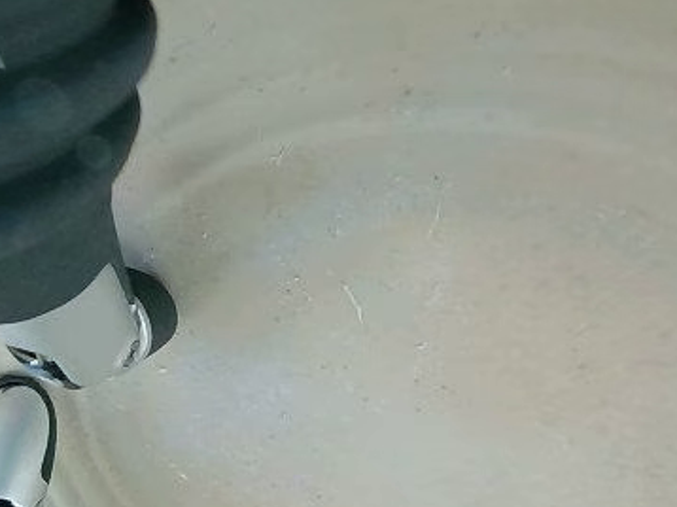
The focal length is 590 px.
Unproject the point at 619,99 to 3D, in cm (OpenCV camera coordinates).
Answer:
(5.2, -2.9, 13.4)

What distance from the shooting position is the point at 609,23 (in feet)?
0.420

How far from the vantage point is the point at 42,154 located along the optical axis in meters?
0.062

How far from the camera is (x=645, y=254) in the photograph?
149 mm

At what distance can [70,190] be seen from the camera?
68 millimetres

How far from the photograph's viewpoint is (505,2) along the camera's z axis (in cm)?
12.4

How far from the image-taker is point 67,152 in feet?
0.218

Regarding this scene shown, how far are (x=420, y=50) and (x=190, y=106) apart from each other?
4.8 cm

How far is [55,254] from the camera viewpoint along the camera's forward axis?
0.077 meters

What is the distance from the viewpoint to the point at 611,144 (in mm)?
138

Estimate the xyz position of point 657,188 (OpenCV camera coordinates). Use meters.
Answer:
(0.063, -0.012, 0.142)

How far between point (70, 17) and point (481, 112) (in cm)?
9.3

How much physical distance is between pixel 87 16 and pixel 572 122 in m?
0.103

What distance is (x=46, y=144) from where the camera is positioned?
2.44 inches

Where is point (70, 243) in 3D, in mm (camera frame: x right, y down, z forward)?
(-36, -2, 77)
